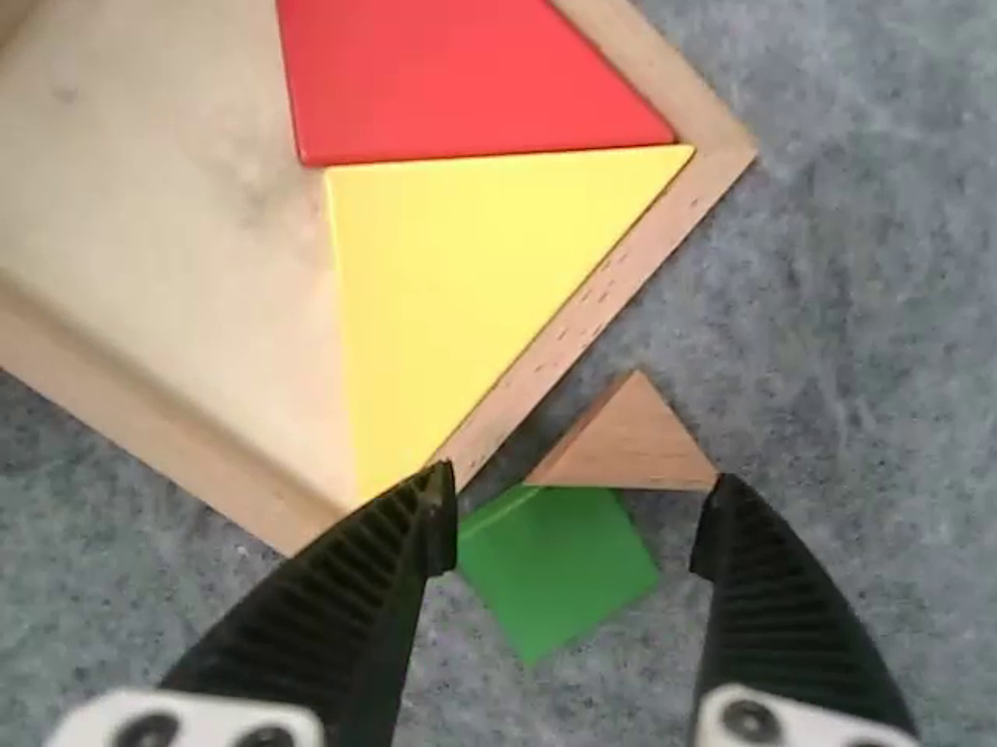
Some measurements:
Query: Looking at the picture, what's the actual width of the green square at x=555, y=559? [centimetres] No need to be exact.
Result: 3 centimetres
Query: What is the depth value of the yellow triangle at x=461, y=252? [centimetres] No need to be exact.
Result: 13 centimetres
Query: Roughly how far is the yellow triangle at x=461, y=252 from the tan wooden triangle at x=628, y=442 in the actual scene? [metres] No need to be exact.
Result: 0.05 metres
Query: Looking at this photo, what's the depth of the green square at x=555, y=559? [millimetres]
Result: 147 millimetres
